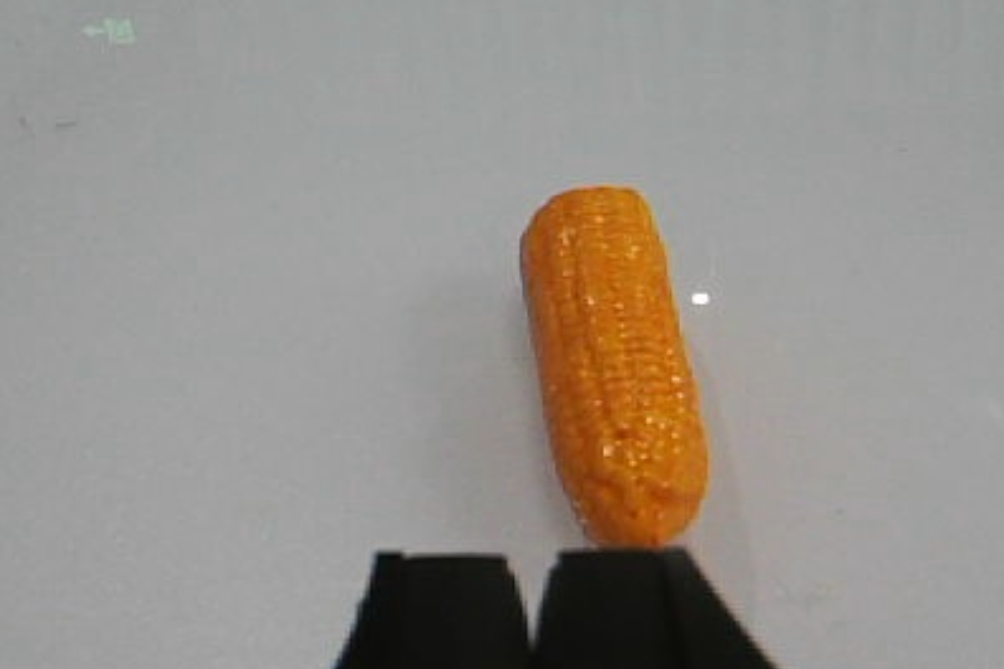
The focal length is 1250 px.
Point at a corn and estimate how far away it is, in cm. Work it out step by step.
Position in the image: (609, 348)
Edge pixels: (541, 383), (685, 354)
Apparent size = sqrt((685 - 541)^2 + (383 - 354)^2) = 147 px
Real size: about 3.8 cm
Distance from the camera = focal length * real size / apparent size = 1250 * 3.8 / 147 = 32.3 cm
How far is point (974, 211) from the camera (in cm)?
43.4
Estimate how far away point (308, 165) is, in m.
0.50
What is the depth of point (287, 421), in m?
0.37
